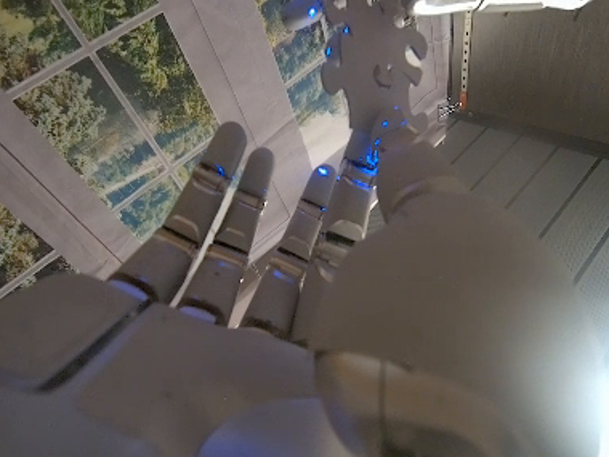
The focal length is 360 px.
How far is the spot at pixel 52,231 from me, looking through this camera (metres)? No need to be exact. Tell me briefly.
Depth: 0.56m.
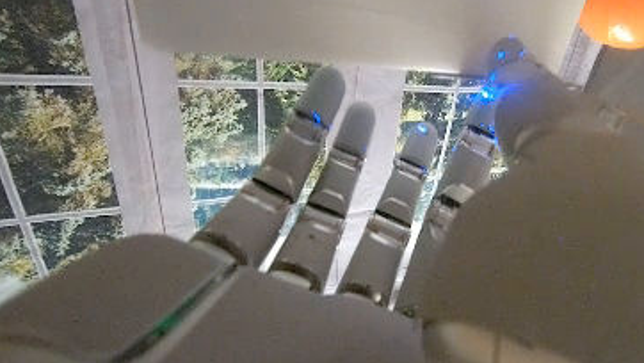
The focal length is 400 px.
How far is the spot at pixel 112,61 from me, looking through this camera (metres)? No need to be exact. Tell me briefly.
Depth: 0.62m.
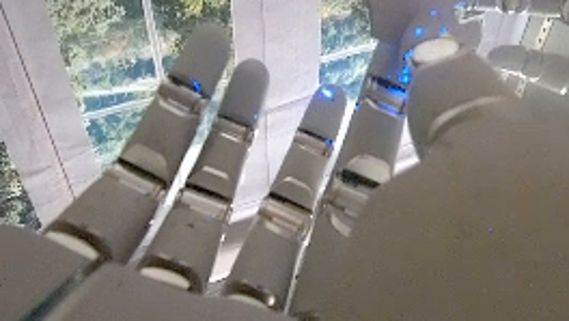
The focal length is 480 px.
How far is the spot at pixel 22,65 from me, looking through this camera (metres)? No need to be exact. Tell me briefly.
Depth: 0.63m.
